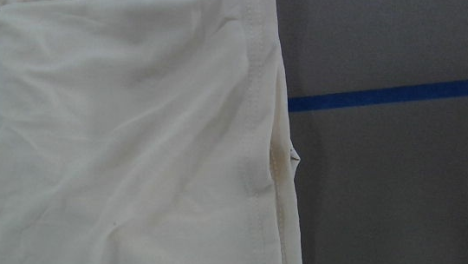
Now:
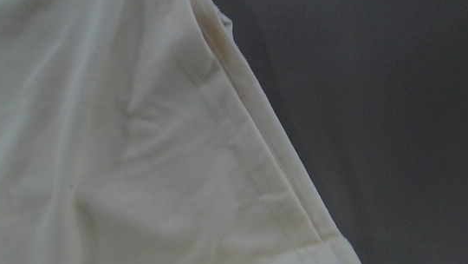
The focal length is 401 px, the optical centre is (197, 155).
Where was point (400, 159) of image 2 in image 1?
out of view
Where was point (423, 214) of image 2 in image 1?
out of view
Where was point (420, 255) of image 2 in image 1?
out of view
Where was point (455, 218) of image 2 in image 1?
out of view
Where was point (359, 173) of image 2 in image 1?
out of view
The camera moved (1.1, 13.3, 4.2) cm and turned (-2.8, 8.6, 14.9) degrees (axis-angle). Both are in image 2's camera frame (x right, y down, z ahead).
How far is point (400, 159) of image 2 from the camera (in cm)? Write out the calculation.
Same point in image 1: out of view, so can't triangulate
Depth ≈ 24.1 cm
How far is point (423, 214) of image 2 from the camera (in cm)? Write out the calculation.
Same point in image 1: out of view, so can't triangulate
Depth ≈ 24.1 cm
